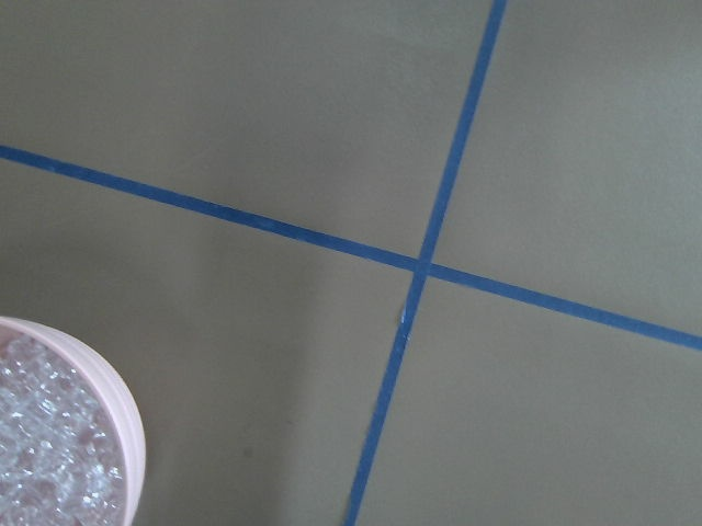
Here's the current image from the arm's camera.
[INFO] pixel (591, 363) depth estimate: 38.0 centimetres.
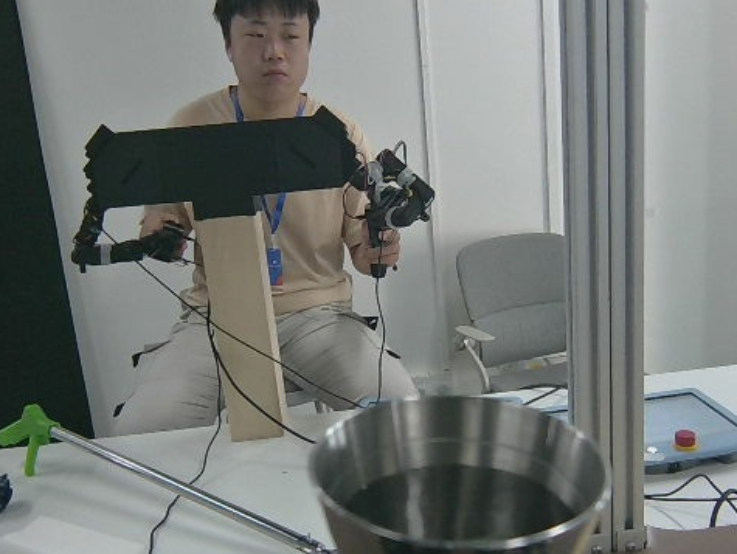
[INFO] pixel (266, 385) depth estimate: 126.1 centimetres.
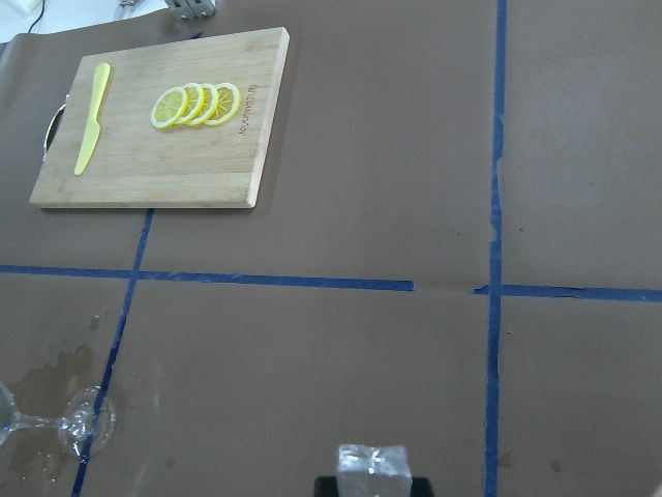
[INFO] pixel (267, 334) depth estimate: 47.5 centimetres.
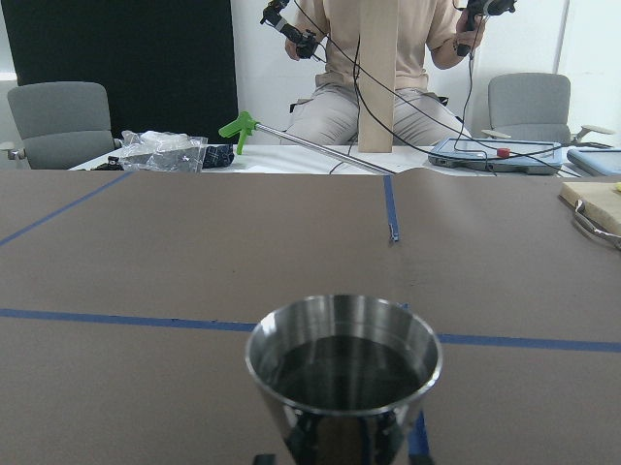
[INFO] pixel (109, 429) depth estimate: 23.7 centimetres.
